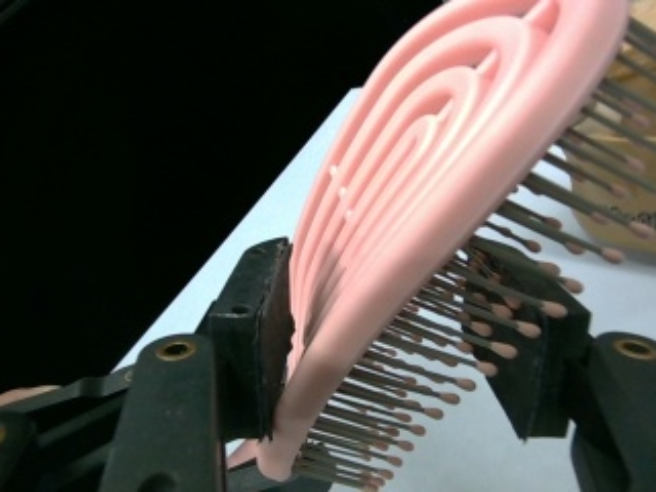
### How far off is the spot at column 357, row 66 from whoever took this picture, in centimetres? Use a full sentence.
The spot at column 357, row 66 has a depth from the camera of 155.4 centimetres.

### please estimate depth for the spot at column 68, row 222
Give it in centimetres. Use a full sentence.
The range from the camera to the spot at column 68, row 222 is 102.2 centimetres.

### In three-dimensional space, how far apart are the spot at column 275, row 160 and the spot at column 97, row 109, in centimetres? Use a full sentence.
From the spot at column 275, row 160 to the spot at column 97, row 109 it is 55.3 centimetres.

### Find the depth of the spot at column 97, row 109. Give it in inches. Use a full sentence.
The distance between the lens and the spot at column 97, row 109 is 40.7 inches.

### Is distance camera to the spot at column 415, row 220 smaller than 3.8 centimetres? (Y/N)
N

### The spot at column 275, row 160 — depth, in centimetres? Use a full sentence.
In this image, the depth of the spot at column 275, row 160 is roughly 145.0 centimetres.

